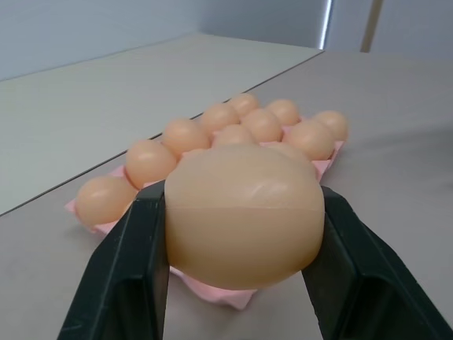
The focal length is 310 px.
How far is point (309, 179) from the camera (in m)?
0.077
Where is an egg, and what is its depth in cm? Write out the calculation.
Location: (104, 198)
Edge pixels: (81, 222), (124, 178)
Span in the image = √((124 − 81)² + (222 − 178)²) = 62 px
True span ≈ 4.0 cm
Distance from the camera = focal length × true span / span in the image = 310 × 4.0 / 62 = 20.0 cm
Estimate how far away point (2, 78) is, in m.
0.562
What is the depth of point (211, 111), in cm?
29.5
